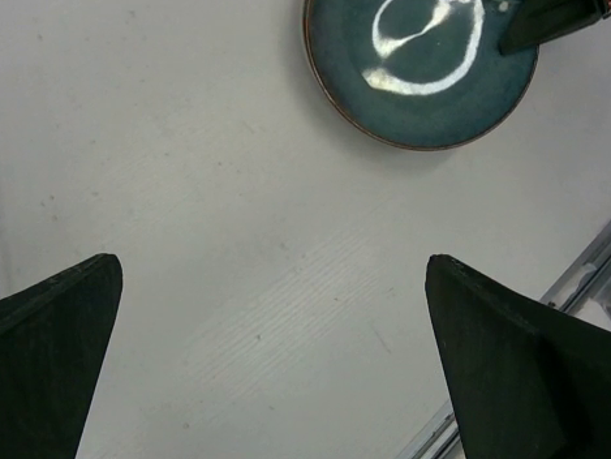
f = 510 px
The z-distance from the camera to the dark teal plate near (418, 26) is 0.480 meters.
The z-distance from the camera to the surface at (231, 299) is 0.414 meters.
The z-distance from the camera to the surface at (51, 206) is 0.371 meters.
